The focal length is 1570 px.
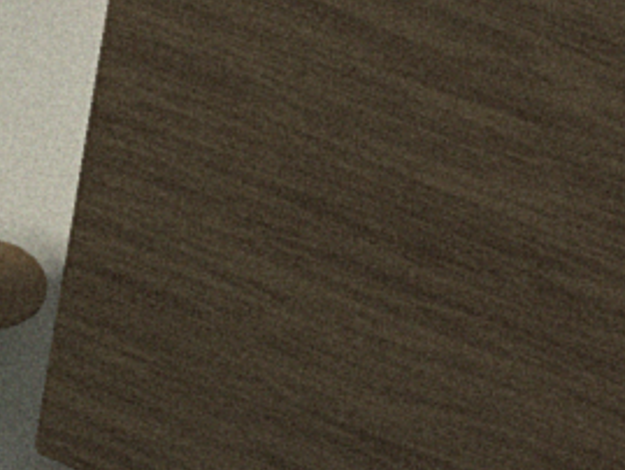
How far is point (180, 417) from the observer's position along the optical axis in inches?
43.84

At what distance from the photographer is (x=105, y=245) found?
1.035 meters

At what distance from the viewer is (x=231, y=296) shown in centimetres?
102.5

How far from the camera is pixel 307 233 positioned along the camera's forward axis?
0.970 metres

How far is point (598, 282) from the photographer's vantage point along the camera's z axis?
3.011 feet

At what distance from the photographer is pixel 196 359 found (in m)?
1.072

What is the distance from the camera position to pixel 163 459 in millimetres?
1147

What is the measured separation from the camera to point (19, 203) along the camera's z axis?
1.382 m
